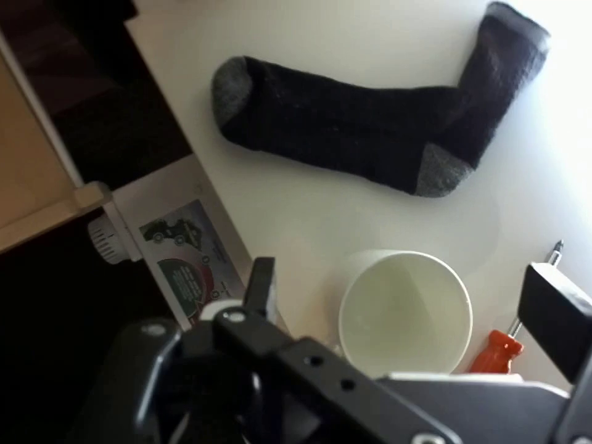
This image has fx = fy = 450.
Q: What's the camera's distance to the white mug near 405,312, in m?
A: 0.369 m
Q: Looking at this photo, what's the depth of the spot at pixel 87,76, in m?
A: 1.082 m
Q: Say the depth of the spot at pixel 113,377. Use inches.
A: 3.6 in
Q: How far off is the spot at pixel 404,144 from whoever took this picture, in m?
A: 0.367 m
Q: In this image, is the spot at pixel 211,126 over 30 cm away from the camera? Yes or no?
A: Yes
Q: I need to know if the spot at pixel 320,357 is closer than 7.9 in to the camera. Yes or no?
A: Yes
